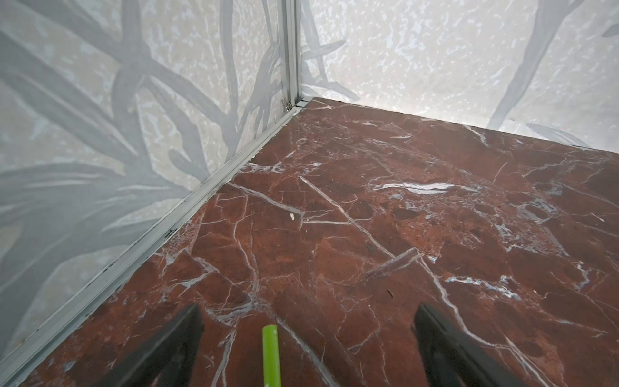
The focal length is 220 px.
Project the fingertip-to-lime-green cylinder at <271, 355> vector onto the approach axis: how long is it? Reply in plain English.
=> To be level with the lime-green cylinder at <271, 355>, the gripper must still advance 2.1 cm.
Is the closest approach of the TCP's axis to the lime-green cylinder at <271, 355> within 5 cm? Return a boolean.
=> false
